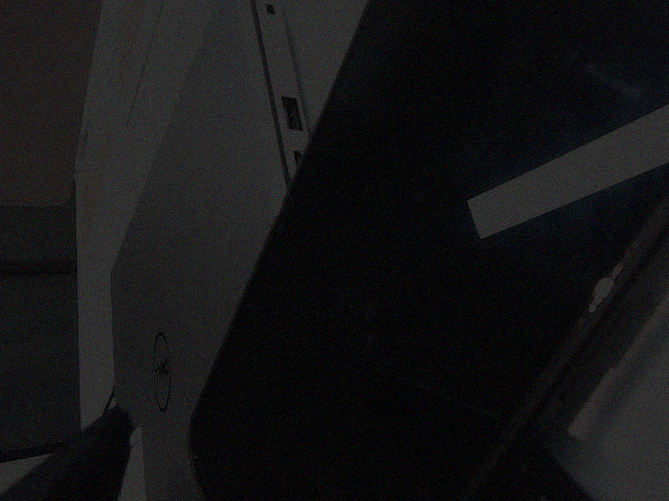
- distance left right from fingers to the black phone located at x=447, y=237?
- Right by 0.9 in
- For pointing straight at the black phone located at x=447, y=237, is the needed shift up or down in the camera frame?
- Up
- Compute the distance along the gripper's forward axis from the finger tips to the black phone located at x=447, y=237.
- 0.6 in
